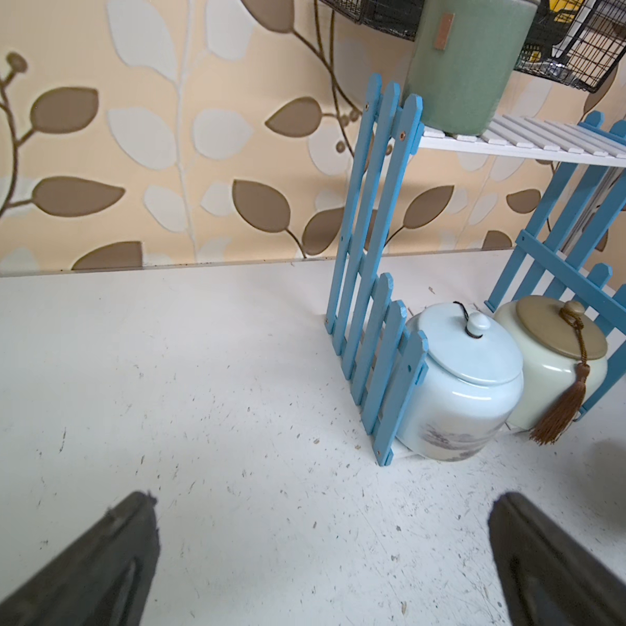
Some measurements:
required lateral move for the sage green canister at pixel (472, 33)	right
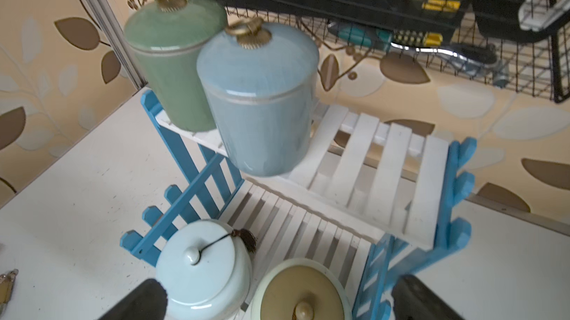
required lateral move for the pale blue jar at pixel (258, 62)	left
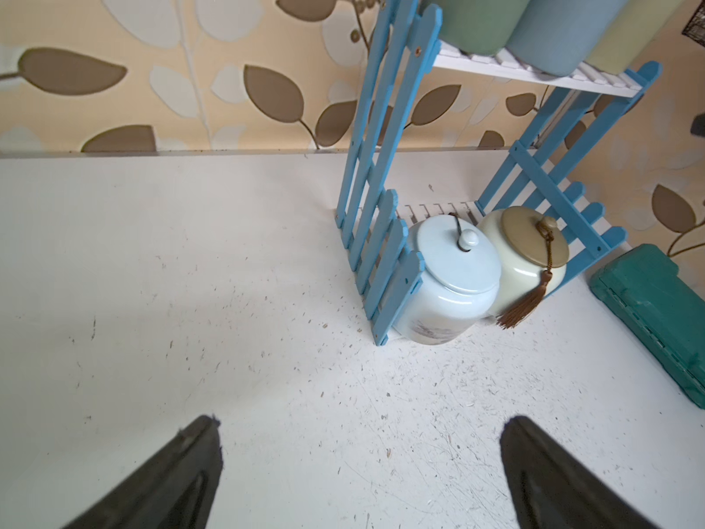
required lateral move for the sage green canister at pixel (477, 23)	right
